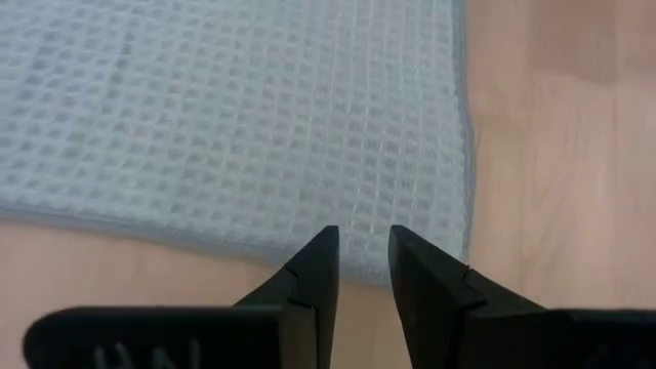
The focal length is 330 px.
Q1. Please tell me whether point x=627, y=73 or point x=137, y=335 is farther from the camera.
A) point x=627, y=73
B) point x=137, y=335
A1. A) point x=627, y=73

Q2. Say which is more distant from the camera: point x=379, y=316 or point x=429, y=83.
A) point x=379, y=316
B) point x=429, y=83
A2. B) point x=429, y=83

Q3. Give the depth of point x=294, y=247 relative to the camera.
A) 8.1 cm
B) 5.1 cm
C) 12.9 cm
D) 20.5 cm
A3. C) 12.9 cm

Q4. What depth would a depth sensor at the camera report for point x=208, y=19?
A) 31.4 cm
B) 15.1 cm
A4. B) 15.1 cm

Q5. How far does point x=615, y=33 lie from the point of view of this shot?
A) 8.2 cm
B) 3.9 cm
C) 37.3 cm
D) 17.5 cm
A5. D) 17.5 cm

